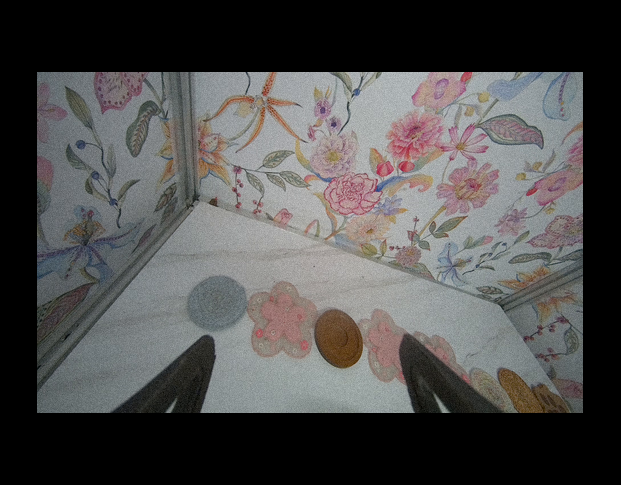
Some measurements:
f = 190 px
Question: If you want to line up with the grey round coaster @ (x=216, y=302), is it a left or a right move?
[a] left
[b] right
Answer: [a]

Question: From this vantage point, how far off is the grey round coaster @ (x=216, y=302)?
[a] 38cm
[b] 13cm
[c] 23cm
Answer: [a]

